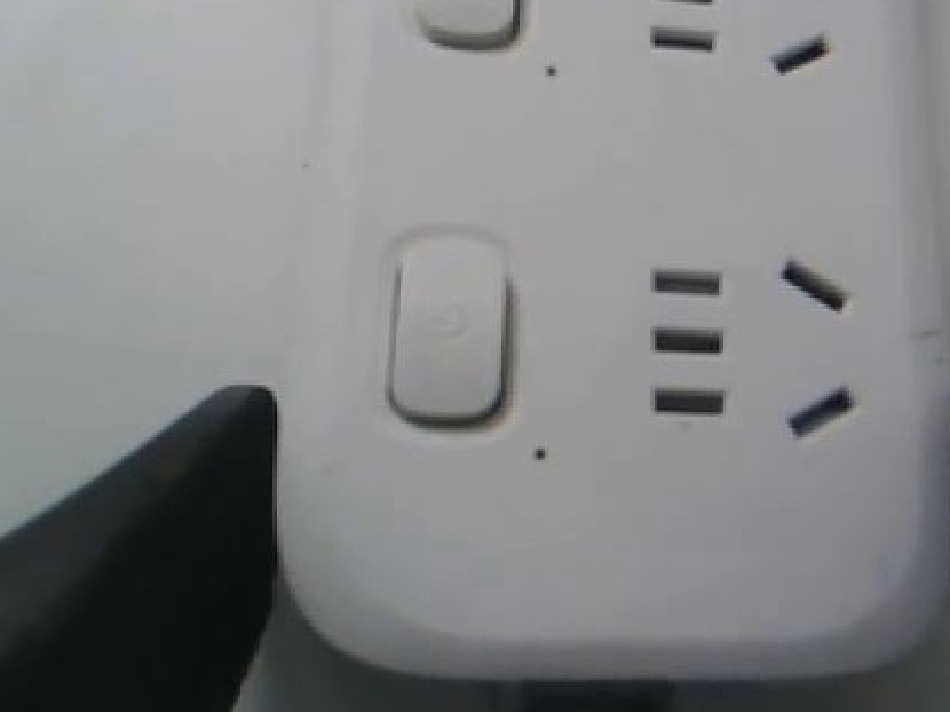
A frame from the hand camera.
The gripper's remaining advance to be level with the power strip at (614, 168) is 1.7 centimetres.
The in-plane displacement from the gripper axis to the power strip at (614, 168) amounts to 0.1 centimetres to the left and 3.2 centimetres up.
